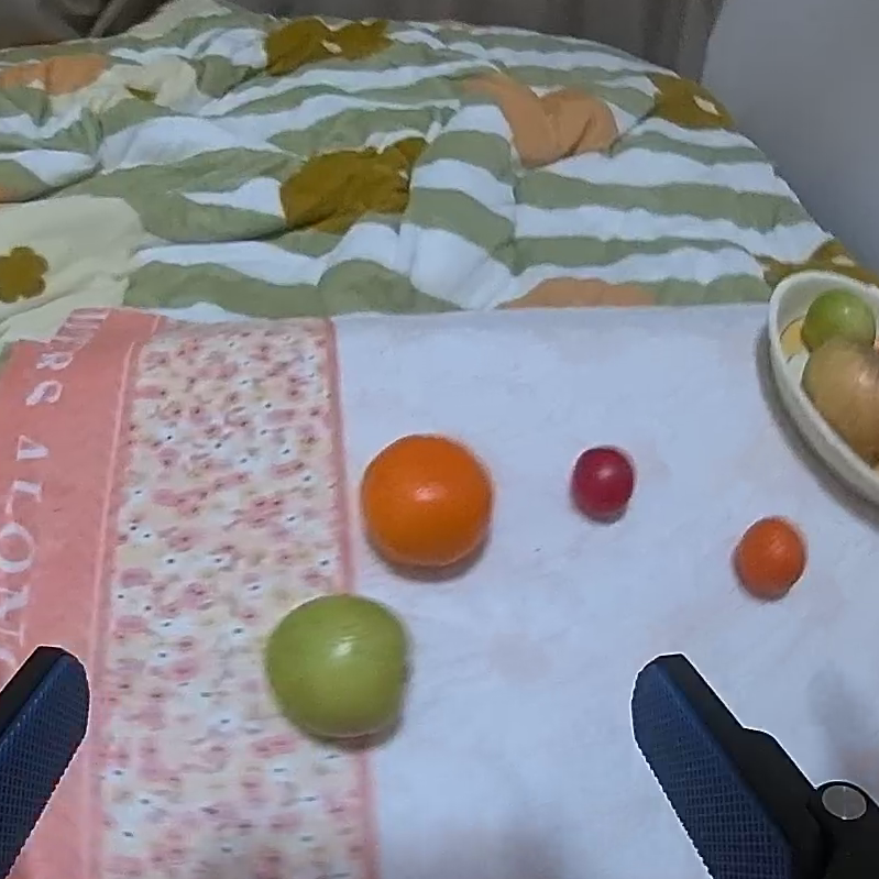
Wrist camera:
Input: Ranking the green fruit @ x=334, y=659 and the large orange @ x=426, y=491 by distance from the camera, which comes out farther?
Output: the large orange
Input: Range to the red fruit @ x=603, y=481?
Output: 30 cm
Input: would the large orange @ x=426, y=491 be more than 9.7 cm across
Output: no
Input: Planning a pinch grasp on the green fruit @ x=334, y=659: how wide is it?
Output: 5 cm
